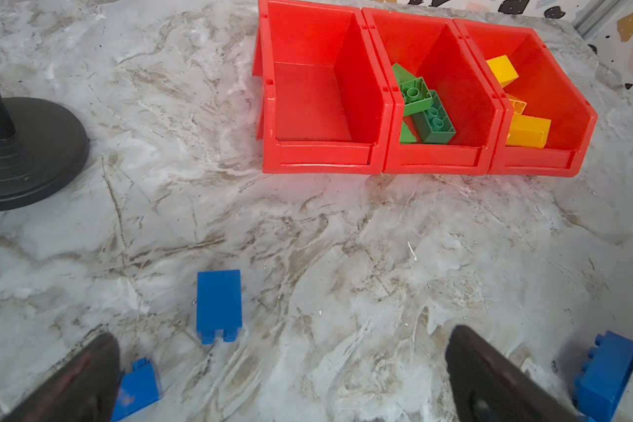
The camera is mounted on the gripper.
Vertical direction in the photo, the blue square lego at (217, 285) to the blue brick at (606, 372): down.
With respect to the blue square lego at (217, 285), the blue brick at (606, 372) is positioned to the right in the frame.
